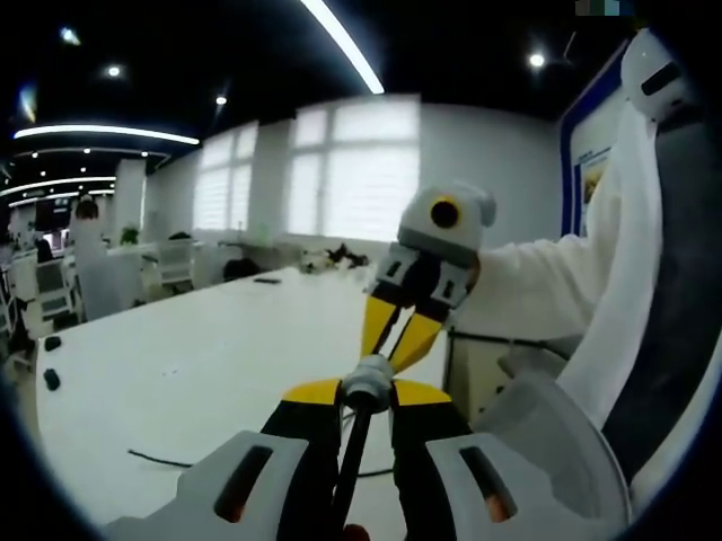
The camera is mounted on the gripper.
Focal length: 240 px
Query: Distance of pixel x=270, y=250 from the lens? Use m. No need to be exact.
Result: Around 2.4 metres
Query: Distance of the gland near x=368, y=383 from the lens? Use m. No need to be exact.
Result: Around 0.1 metres
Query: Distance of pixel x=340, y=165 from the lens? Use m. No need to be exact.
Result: Around 2.4 metres
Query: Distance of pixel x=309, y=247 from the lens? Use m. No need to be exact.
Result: Around 2.7 metres
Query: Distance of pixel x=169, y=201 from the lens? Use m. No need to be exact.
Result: Around 3.5 metres
